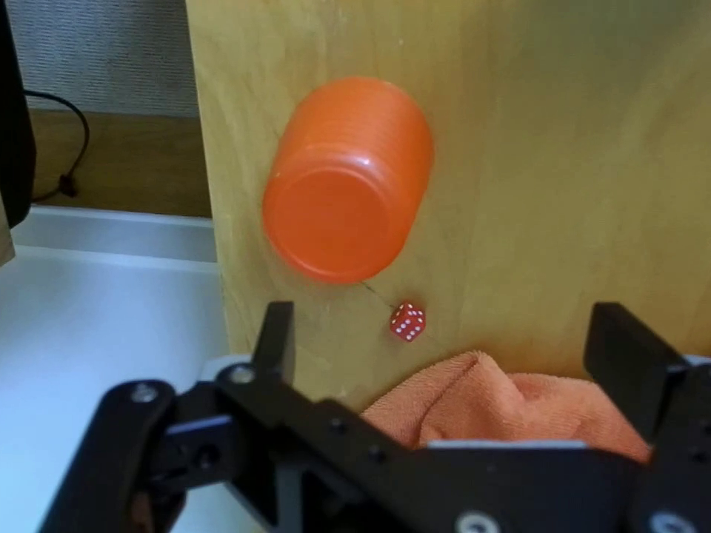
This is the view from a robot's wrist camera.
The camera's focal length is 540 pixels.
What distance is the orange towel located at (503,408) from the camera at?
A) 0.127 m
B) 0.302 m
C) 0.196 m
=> B
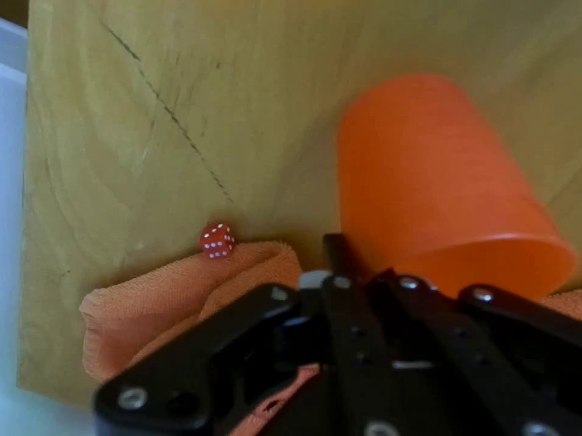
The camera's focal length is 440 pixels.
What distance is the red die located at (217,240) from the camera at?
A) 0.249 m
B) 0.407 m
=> A
